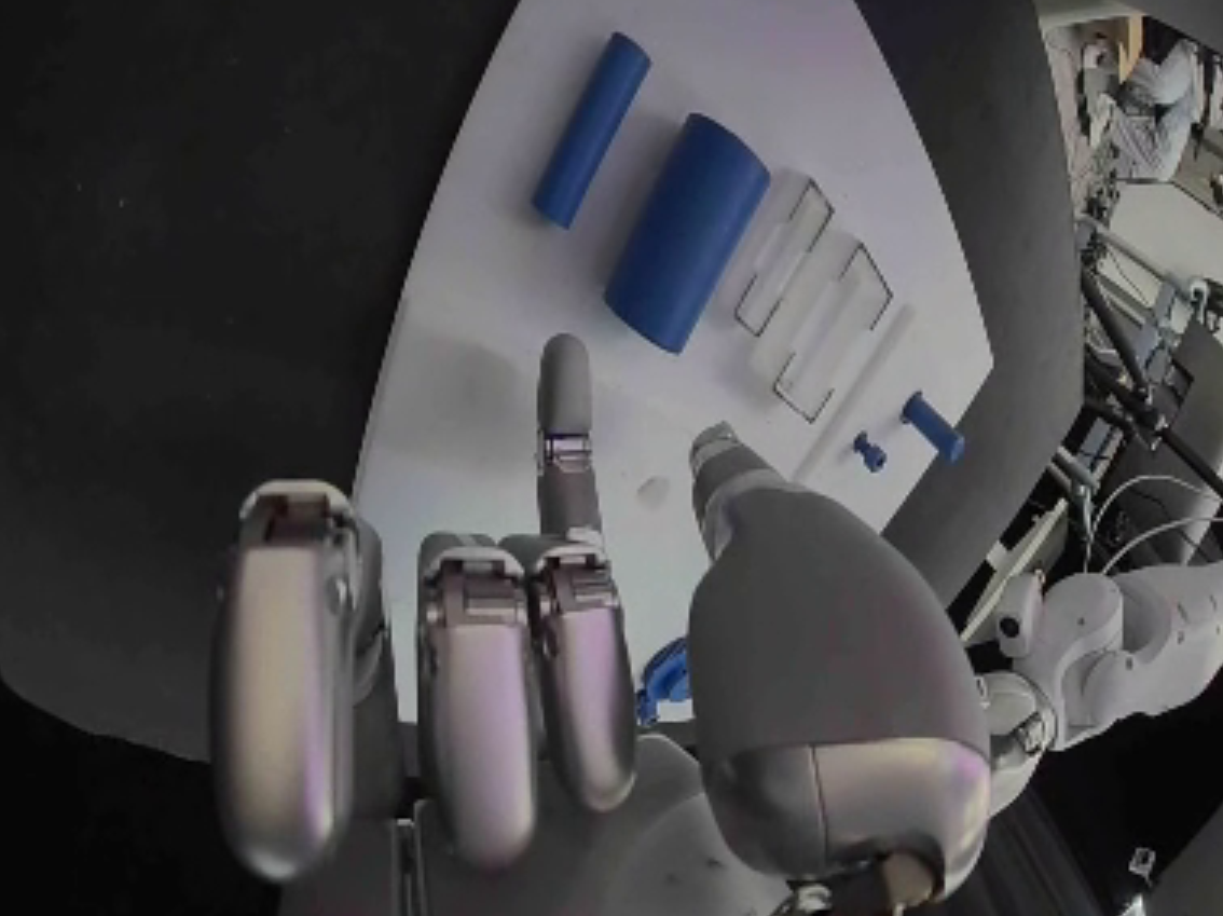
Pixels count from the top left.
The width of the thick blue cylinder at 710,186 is 3.1 centimetres.
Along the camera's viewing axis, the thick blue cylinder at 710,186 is 12.1 centimetres out.
